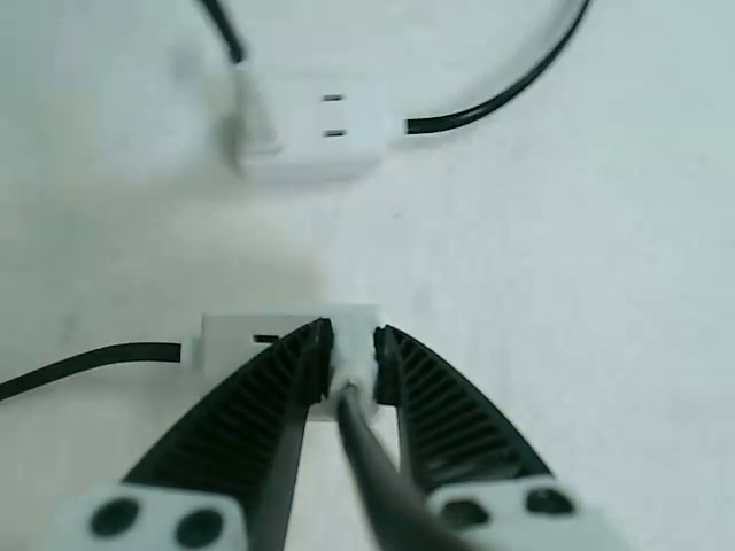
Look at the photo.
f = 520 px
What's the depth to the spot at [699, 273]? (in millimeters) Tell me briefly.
Depth: 201 mm.
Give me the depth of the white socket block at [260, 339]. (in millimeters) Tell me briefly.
Approximately 140 mm.
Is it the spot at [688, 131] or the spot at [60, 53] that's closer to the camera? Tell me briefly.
The spot at [60, 53], by the look of it.
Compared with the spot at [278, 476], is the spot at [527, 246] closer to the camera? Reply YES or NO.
NO
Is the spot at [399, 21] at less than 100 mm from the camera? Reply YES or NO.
NO
